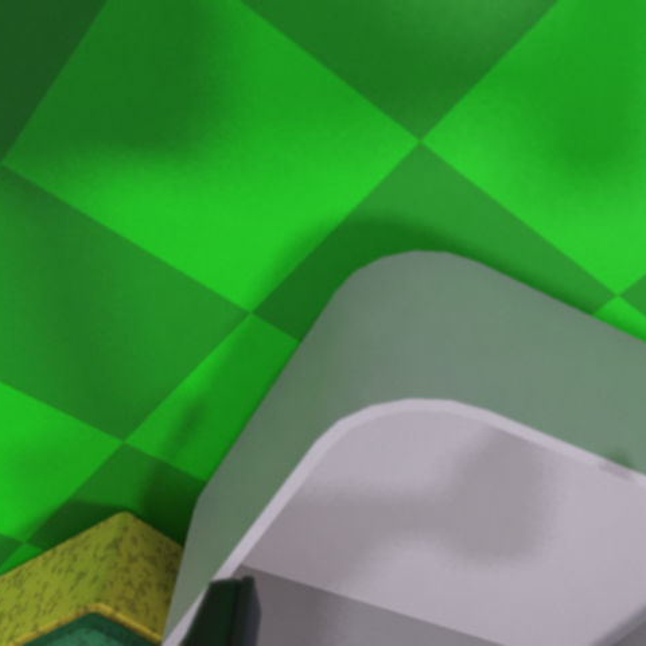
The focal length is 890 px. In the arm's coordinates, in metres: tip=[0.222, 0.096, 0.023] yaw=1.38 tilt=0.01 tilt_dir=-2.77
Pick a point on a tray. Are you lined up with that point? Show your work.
Tray: pixel (508, 504)
Where the gripper would land: (483, 231)
Offset right in the picture ~ 0.011 m
Offset up in the picture ~ -0.088 m
Picture right, in the arm's axes = (cos(yaw), sin(yaw)) = (cos(1.38), sin(1.38)) = (0.190, 0.982)
Picture up, in the arm's axes = (-sin(yaw), cos(yaw)) = (-0.982, 0.190)
Move = offset right * picture right + offset up * picture up = 0.011 * (0.190, 0.982) + (-0.088) * (-0.982, 0.190) = (0.089, -0.006) m
Goal = tip + move = (0.222, 0.096) + (0.089, -0.006) = (0.311, 0.090) m
Length of the move = sqrt(0.089**2 + (-0.006)**2) = 0.089 m
Lined up (within 0.02 m)? 0.089 >= 0.02, so no
